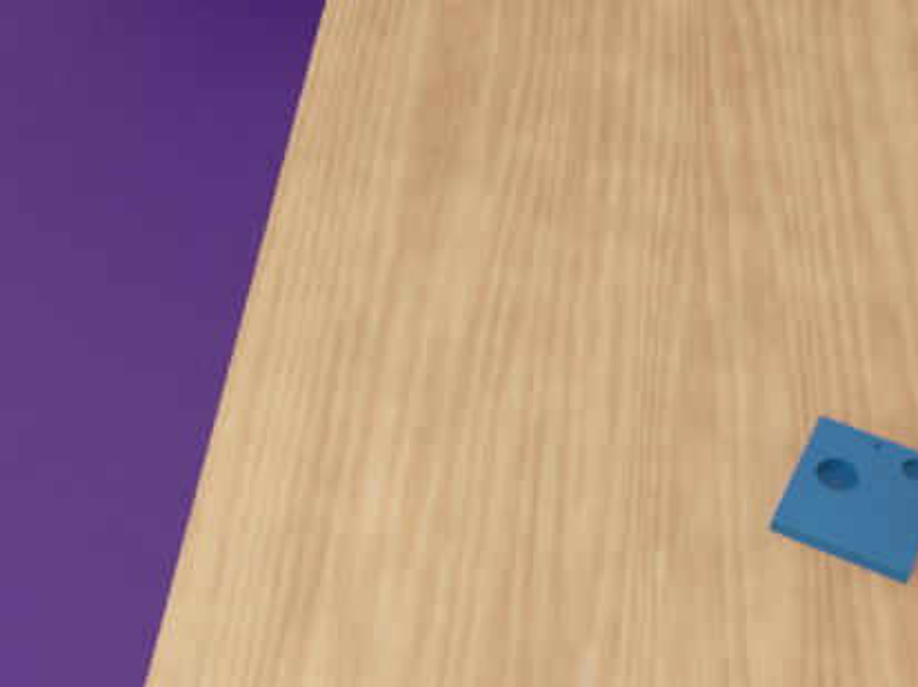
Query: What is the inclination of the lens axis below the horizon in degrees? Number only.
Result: 47
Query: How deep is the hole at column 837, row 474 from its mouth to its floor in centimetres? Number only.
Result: 1.1
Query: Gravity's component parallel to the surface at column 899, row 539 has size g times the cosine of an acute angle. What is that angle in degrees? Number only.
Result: 90
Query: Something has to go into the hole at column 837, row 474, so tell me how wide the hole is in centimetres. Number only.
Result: 2.6
